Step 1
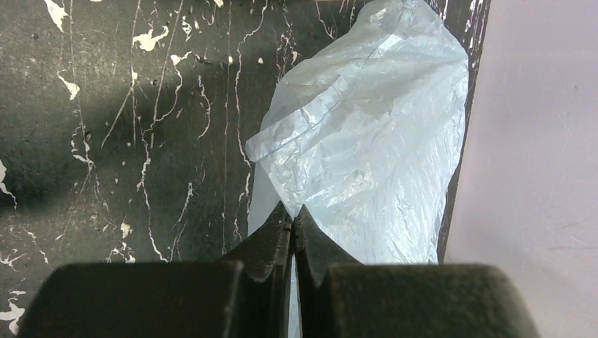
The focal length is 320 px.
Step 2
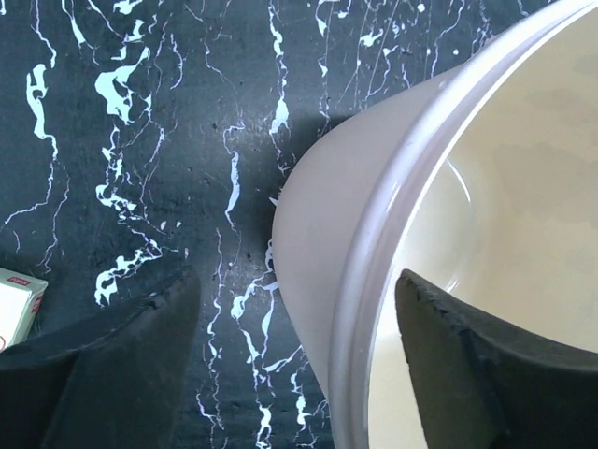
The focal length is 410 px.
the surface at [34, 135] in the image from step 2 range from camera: 29.4 cm
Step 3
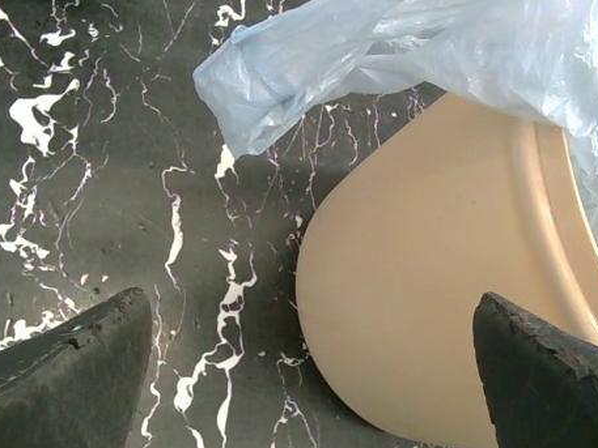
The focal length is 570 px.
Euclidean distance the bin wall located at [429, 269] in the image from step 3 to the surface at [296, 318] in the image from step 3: 17.2 cm
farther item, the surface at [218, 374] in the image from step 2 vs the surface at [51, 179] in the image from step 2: The surface at [218, 374] in the image from step 2
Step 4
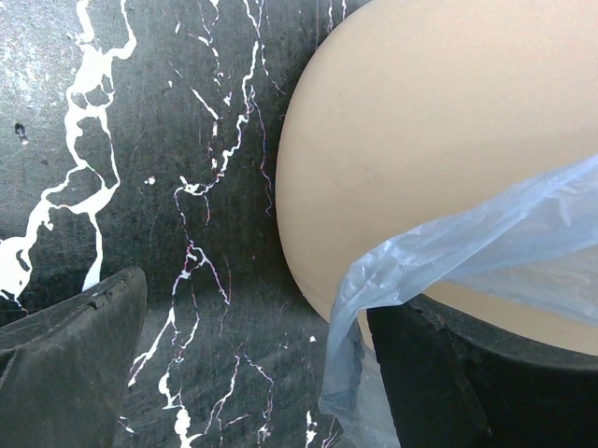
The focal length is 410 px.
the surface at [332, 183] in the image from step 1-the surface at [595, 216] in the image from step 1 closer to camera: The surface at [332, 183] in the image from step 1
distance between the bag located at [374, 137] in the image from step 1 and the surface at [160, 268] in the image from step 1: 17.0 cm
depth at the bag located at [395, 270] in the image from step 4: 12.7 cm
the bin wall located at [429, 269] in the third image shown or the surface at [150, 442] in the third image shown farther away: The surface at [150, 442] in the third image shown
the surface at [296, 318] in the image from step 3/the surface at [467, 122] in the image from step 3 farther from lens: The surface at [296, 318] in the image from step 3
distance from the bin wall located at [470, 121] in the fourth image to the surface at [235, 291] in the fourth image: 12.7 cm
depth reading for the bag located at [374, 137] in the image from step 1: 19.0 cm
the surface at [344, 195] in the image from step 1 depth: 18.1 cm
